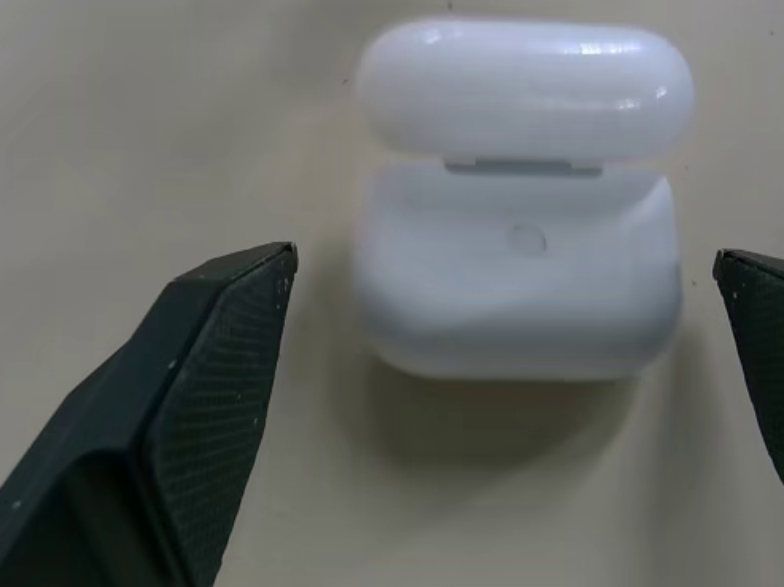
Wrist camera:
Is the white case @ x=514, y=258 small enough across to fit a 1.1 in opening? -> No
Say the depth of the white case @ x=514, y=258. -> Around 94 mm
